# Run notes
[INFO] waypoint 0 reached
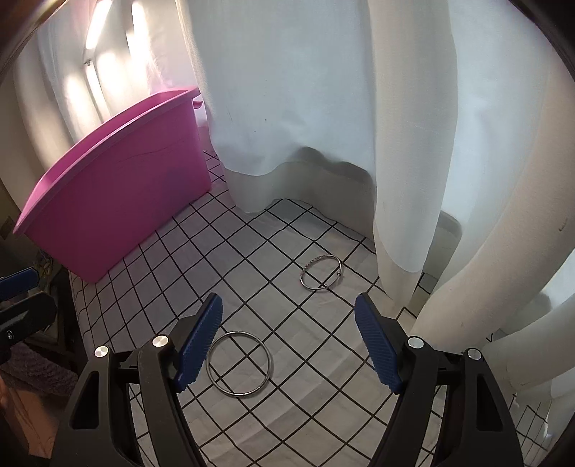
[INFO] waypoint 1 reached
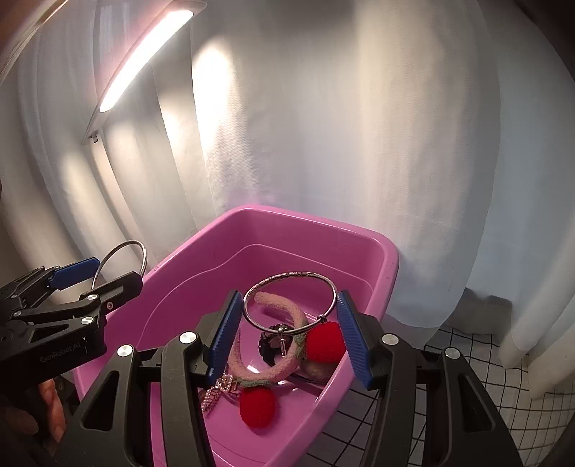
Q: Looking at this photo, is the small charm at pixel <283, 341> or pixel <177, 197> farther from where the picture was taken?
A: pixel <177, 197>
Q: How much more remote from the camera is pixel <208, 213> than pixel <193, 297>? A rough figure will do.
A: around 15 cm
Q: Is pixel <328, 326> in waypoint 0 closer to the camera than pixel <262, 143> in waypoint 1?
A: yes
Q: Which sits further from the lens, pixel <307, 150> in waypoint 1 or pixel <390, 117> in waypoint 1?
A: pixel <307, 150> in waypoint 1
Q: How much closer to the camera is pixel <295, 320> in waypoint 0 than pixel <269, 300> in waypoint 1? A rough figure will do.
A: 12 cm
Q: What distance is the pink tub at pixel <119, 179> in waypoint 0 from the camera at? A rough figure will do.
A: around 22 cm
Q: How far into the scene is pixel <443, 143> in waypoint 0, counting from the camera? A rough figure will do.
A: around 9 cm
